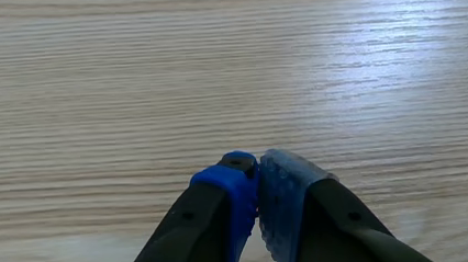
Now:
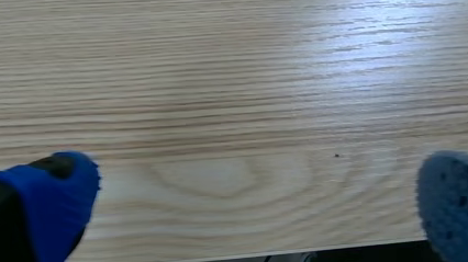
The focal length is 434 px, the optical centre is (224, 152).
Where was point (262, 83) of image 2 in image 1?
[288, 144]
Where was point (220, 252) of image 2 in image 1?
out of view
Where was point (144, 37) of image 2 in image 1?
[170, 98]
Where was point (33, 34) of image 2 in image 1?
[60, 95]
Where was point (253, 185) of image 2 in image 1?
hidden
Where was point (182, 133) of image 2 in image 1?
hidden
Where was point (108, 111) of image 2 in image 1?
[135, 173]
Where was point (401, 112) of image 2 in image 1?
[429, 171]
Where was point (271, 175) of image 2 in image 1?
hidden
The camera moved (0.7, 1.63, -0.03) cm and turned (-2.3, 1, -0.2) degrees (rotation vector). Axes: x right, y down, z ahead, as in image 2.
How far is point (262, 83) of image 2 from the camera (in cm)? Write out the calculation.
In image 1: (288, 144)
Lens distortion: small
Corrected for the turn = (288, 144) rotated by (2.3, -1, 0.2) degrees = (280, 127)
Disparity in y = 127 − 83 = 44 px
Pixels from centre = 127 − 152 = -25 px
Depth = (focal length × move down − pixels from centre × move ahead) ÷ disparity = (434 × 1.63 − (-25) × (-0.03)) ÷ 44 = (707.42 − 0.75) ÷ 44 = 706.67 ÷ 44 = 16.1 cm
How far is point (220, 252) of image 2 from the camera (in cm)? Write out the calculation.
In image 1: out of view, so can't triangulate
Depth by eye ≈ 14.8 cm
